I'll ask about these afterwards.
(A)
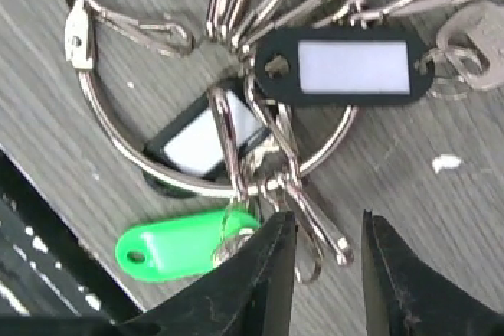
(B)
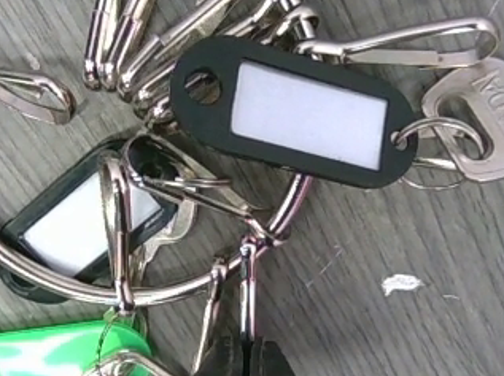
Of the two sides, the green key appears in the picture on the left.
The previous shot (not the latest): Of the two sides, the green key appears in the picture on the left.
